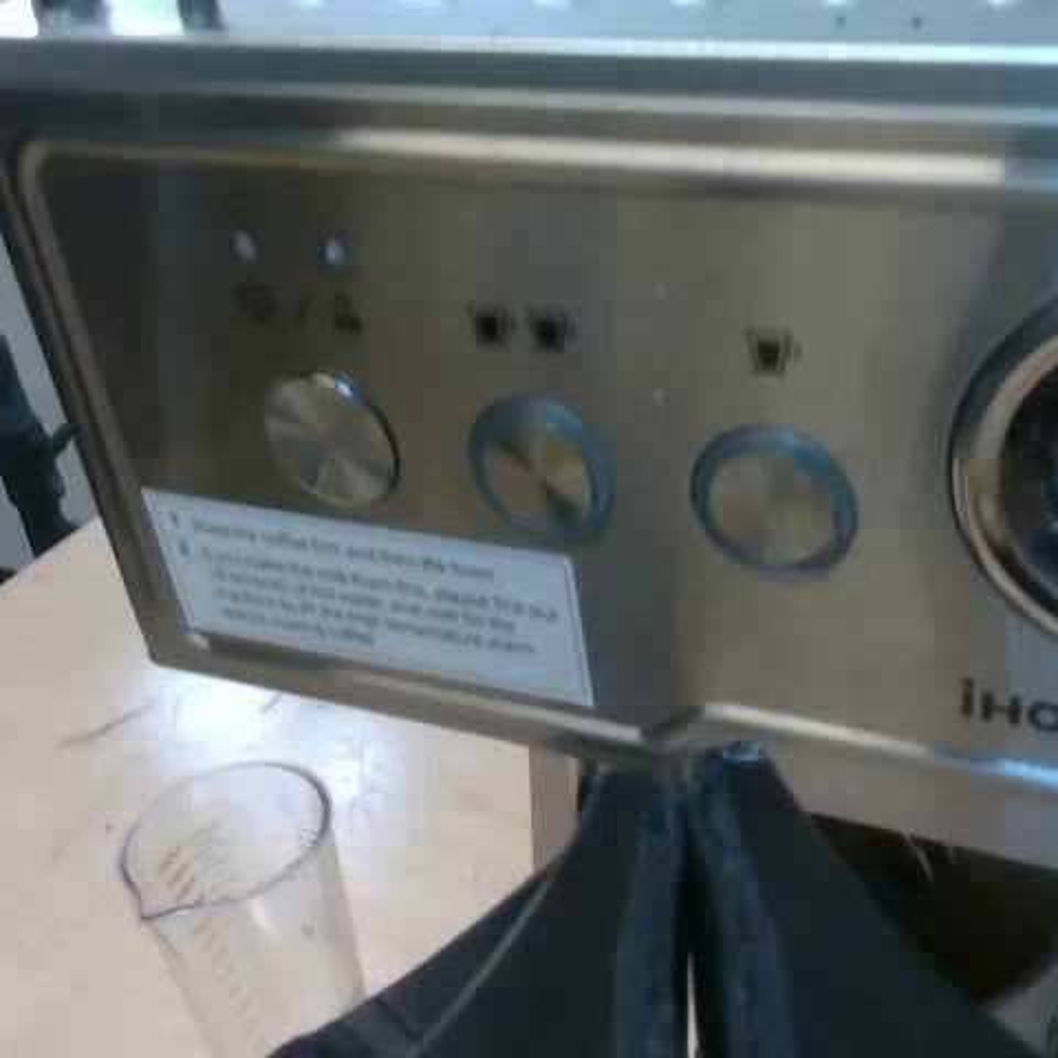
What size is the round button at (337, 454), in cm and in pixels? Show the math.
Actual span ~ 1.9 cm
Edge pixels: (299, 378), (363, 506)
Span in the image = sqrt((363 - 299)**2 + (506 - 378)**2) = 143 px
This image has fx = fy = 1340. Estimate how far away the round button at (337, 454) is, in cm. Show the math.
Distance = focal length * actual span / span in the image = 1340 * 1.9 / 143 = 17.8 cm
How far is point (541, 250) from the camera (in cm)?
14.9
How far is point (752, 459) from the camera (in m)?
0.15
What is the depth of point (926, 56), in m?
0.13
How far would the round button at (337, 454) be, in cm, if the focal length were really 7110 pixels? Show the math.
Distance = focal length * actual span / span in the image = 7110 * 1.9 / 143 = 94.5 cm
